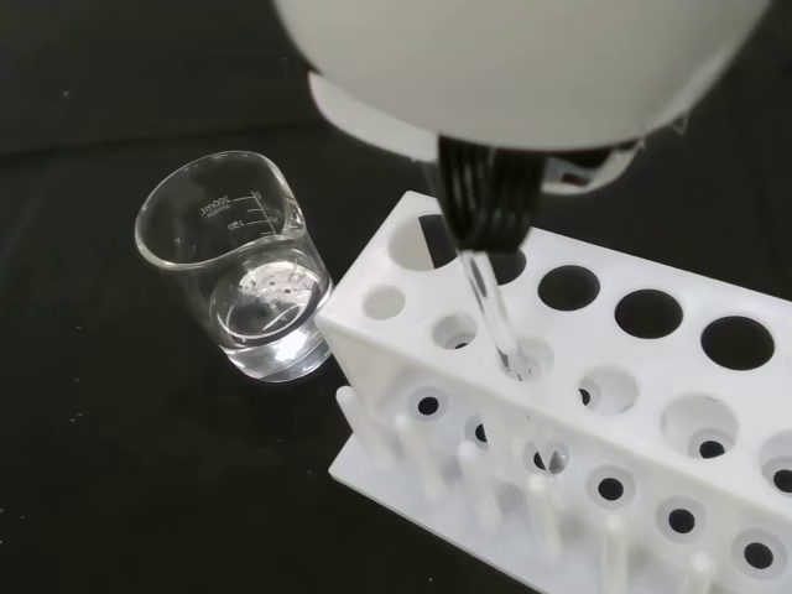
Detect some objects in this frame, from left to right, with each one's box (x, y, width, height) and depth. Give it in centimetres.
1. glass beaker: [135, 151, 197, 231], 37.3 cm
2. white test tube rack: [317, 193, 475, 401], 22.8 cm

